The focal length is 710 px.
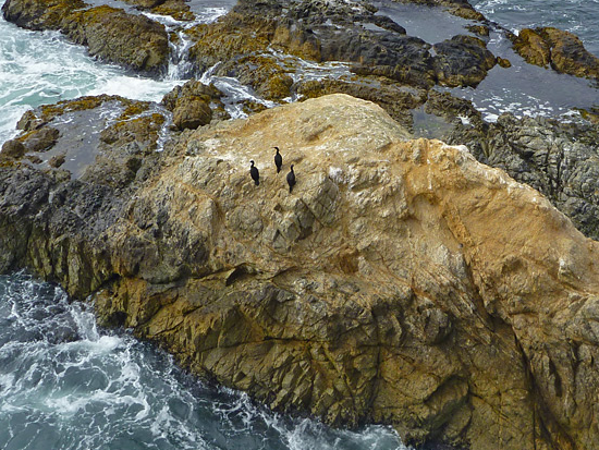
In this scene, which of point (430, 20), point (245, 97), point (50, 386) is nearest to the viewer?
point (50, 386)

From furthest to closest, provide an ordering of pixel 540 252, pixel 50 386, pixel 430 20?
pixel 430 20
pixel 50 386
pixel 540 252

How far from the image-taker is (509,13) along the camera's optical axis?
45467 millimetres

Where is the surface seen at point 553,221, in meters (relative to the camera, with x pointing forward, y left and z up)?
(21.66, -8.06, 0.10)

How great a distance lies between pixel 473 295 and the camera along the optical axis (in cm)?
2196

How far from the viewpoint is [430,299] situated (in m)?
22.1

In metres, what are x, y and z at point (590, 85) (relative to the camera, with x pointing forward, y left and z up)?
(36.88, -15.88, 7.62)

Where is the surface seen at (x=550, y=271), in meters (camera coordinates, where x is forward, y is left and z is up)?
(21.00, -7.70, -1.44)

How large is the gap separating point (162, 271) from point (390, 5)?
2583cm

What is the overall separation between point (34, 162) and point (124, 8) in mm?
16242

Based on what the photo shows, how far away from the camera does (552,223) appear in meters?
21.6

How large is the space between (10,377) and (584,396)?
18932mm

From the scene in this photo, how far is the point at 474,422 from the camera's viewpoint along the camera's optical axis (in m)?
22.1

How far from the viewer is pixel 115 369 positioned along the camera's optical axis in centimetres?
2571

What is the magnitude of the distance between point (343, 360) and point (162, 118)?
16.0m

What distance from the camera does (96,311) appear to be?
27320mm

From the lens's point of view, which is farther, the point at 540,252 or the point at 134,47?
the point at 134,47

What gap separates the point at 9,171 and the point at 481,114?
832 inches

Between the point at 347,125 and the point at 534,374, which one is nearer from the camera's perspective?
the point at 534,374

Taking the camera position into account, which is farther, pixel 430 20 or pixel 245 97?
pixel 430 20

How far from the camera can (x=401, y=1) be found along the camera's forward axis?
145ft

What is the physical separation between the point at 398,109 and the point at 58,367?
18446mm

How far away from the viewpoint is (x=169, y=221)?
25.6m
